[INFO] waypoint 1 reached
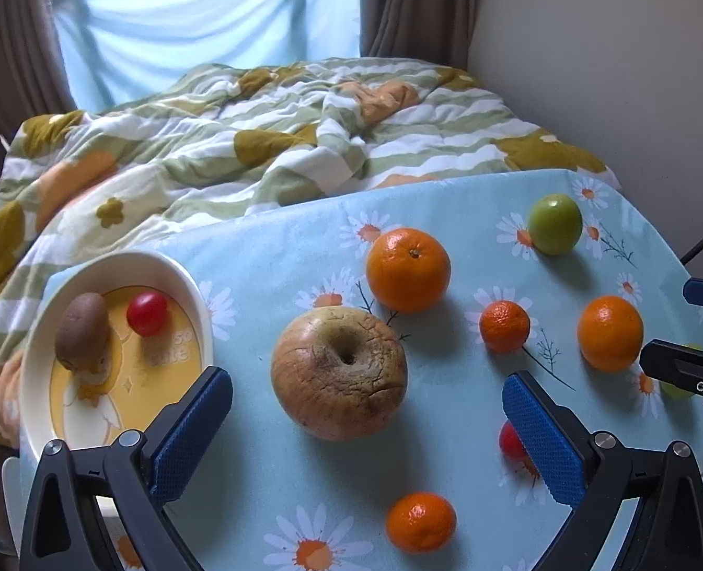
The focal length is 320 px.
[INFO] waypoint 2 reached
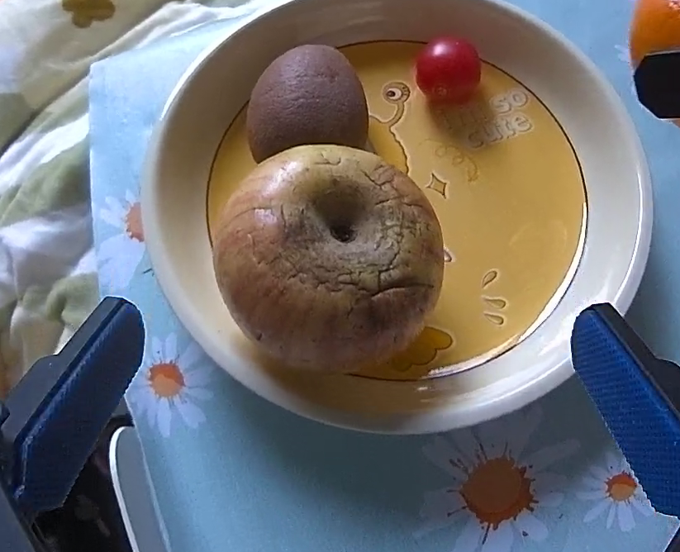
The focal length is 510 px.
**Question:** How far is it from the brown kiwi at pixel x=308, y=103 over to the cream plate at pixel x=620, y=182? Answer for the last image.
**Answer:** 130 mm

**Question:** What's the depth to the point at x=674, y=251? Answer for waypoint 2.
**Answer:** 199 mm

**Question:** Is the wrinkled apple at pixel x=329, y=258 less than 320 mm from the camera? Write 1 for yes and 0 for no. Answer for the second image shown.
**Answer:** 1

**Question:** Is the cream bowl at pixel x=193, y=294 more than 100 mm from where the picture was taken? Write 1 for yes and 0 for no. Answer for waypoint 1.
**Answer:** 1

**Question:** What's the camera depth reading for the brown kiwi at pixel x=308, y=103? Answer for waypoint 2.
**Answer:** 183 mm

